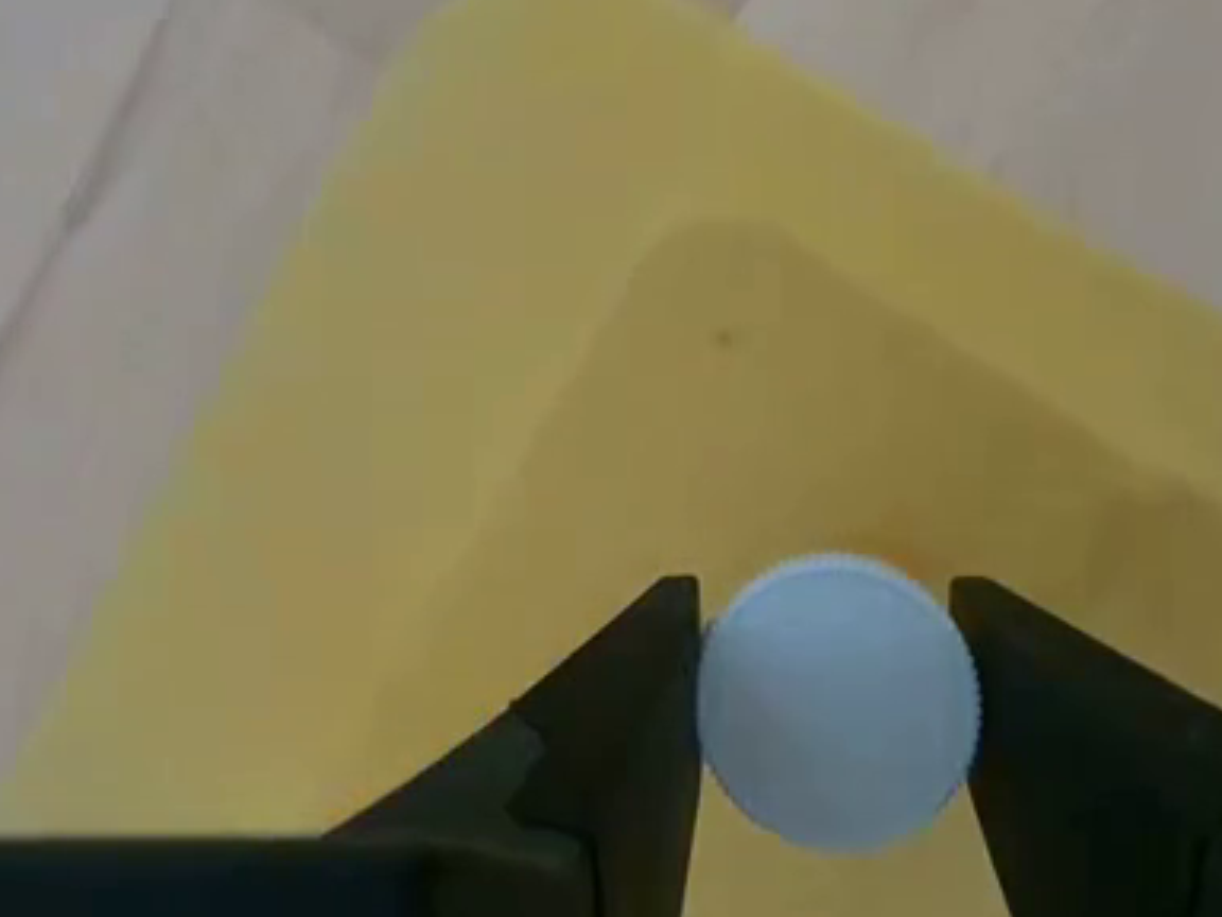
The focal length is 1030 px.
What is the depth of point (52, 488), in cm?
18.7
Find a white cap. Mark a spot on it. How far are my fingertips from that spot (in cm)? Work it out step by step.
Where the fingertips would meet: pixel (833, 628), depth ≈ 11.0 cm
White cap: pixel (838, 673), depth ≈ 9.0 cm
Ahead = object depth - fingertip depth = 9.0 - 11.0 = -2.0 cm
Right of the fingertips ≈ -0.1 cm
Down from the fingertips ≈ 0.1 cm
Distance = √(ahead² + right² + down²) = √((-2.0)² + (-0.1)² + 0.1²) = 2.0 cm
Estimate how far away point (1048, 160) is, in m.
0.150
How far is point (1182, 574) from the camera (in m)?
0.146
